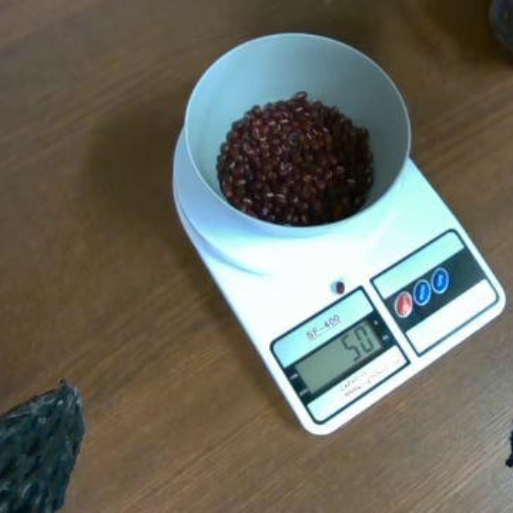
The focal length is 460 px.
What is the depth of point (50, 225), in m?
0.309
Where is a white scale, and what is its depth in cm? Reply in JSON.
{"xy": [348, 342], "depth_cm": 27.8}
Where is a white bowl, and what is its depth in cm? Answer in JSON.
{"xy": [281, 64], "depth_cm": 27.6}
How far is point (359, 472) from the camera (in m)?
0.273
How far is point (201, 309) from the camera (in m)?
0.297
